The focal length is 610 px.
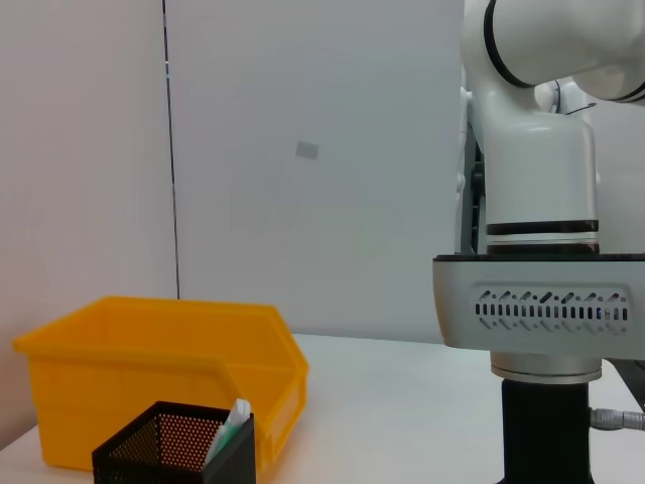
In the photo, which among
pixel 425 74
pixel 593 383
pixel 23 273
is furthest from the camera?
pixel 425 74

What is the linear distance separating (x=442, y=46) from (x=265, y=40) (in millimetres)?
232

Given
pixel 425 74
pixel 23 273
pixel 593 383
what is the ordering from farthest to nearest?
pixel 425 74, pixel 593 383, pixel 23 273

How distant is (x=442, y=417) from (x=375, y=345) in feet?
0.711

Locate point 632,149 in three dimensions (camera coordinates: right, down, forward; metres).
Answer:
(1.319, -0.395, 2.585)

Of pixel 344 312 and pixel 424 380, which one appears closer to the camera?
pixel 424 380

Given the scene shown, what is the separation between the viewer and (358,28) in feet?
2.621

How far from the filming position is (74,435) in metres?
0.516

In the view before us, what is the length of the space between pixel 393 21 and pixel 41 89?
1.413 feet

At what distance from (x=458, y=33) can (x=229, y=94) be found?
309 mm

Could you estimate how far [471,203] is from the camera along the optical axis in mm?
2460

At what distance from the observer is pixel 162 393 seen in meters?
0.485

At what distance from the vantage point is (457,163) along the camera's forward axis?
814 mm

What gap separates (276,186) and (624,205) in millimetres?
2249

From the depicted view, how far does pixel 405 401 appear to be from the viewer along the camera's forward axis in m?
0.656

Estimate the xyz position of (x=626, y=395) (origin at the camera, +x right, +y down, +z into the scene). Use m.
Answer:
(0.335, 0.164, 0.670)

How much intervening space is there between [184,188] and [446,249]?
0.376 meters

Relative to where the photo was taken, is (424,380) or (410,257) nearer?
(424,380)

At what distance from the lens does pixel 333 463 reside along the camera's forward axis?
539 mm

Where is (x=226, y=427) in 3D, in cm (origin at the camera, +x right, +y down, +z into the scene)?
(-5.5, 11.3, 38.2)

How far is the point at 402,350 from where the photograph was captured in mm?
806

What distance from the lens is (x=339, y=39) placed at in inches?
31.69

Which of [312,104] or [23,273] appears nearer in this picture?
[23,273]
